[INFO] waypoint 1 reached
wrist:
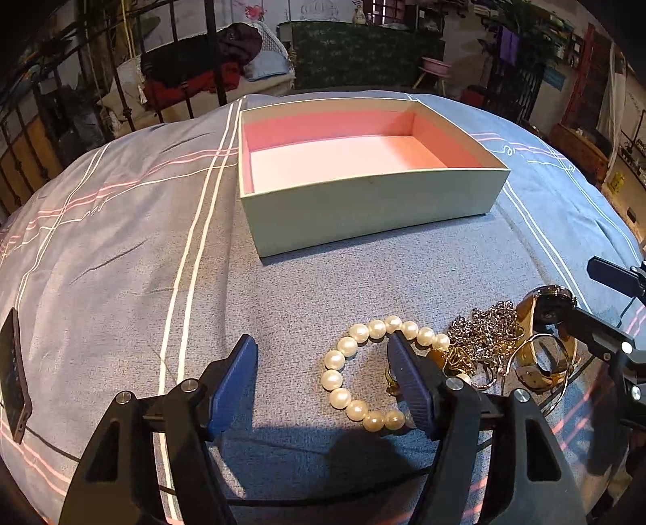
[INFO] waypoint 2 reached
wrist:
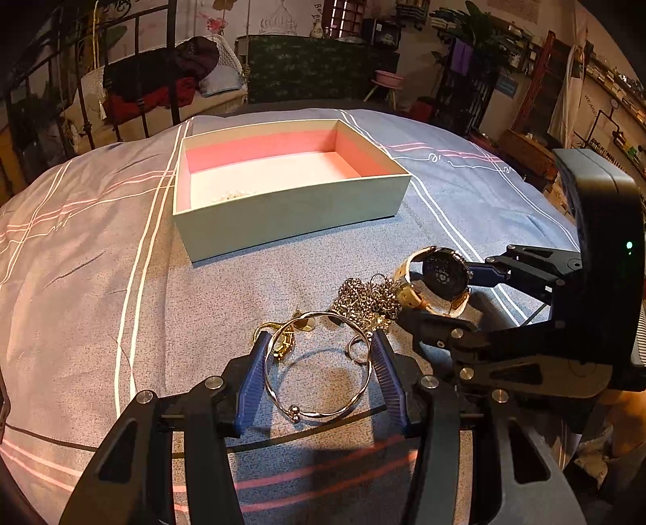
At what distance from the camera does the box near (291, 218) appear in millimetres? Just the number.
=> 189
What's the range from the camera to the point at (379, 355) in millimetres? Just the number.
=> 102
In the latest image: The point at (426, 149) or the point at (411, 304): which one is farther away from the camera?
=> point at (426, 149)
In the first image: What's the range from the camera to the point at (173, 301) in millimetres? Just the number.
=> 142
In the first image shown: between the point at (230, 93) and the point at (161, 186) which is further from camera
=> point at (230, 93)
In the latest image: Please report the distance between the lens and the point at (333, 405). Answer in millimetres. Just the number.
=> 123
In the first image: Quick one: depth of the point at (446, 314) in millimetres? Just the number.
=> 129
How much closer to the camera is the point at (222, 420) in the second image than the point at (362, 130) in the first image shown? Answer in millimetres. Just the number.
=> 184
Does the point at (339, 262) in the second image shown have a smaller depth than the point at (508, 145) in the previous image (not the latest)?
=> Yes.
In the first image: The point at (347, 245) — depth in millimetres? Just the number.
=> 159
